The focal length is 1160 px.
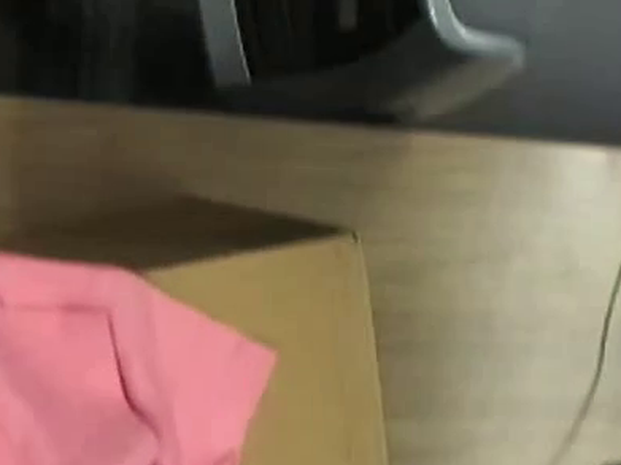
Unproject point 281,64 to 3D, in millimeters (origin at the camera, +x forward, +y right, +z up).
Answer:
(984, -26, 137)

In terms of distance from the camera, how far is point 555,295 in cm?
86.8

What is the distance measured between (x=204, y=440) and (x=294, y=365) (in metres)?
0.073

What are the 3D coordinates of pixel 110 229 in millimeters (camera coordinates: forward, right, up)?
(678, -117, 2)

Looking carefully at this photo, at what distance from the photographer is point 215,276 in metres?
0.504

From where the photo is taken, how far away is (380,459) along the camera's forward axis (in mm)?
542

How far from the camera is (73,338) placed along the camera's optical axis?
445 mm

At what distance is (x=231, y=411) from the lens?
0.472 m

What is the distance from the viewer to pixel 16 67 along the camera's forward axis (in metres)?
1.443

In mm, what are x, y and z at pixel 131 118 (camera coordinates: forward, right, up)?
(761, -117, 74)

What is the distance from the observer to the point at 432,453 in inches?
33.21

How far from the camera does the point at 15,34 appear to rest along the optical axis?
56.65 inches

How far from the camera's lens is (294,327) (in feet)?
1.706

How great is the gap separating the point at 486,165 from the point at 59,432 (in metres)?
0.490
